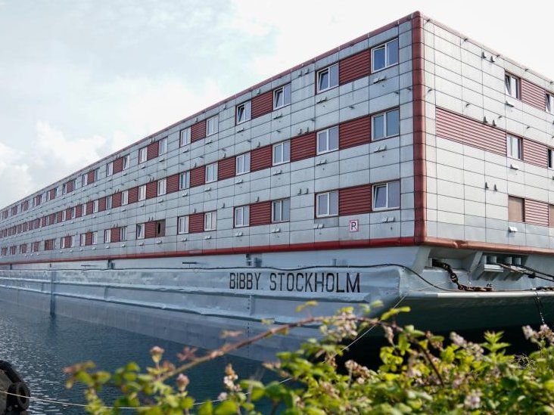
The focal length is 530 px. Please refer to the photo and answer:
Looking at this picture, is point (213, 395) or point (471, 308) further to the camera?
point (471, 308)

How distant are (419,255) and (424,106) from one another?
4883mm

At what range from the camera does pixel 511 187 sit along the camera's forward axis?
20.4m

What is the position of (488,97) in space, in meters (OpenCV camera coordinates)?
(8.04, -4.20, 20.18)

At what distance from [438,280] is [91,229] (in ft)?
99.6

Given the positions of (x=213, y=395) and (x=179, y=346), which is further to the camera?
(x=179, y=346)

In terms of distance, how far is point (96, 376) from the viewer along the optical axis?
331cm

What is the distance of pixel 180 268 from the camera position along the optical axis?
25.5 metres

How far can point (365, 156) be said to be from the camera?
1890 cm

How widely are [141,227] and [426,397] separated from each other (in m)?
31.6

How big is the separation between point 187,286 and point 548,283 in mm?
15505

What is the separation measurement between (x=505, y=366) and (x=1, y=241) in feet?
244

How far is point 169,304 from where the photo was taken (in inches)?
1011

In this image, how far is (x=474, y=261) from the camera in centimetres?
1839

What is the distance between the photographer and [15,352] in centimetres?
2152

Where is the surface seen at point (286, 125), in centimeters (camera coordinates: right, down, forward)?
(40, -348, 2254)

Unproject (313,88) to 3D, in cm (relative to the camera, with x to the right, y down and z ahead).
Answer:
(148, -483, 2140)

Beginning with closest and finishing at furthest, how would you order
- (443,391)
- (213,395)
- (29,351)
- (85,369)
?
(85,369) → (443,391) → (213,395) → (29,351)

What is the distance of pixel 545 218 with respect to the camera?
21736mm

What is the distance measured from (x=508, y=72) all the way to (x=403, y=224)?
896cm

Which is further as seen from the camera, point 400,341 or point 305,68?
point 305,68

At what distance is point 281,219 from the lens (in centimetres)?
2213

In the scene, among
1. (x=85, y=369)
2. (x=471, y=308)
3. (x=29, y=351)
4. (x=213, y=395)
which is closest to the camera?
(x=85, y=369)
